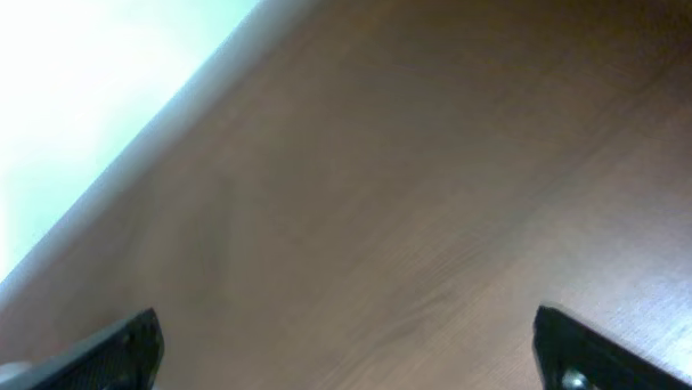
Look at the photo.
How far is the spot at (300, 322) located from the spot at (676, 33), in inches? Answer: Close to 19in.
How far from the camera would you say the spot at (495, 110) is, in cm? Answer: 40cm from the camera.
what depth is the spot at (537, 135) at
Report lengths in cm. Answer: About 38cm.
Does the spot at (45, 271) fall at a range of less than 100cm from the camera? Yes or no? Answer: Yes
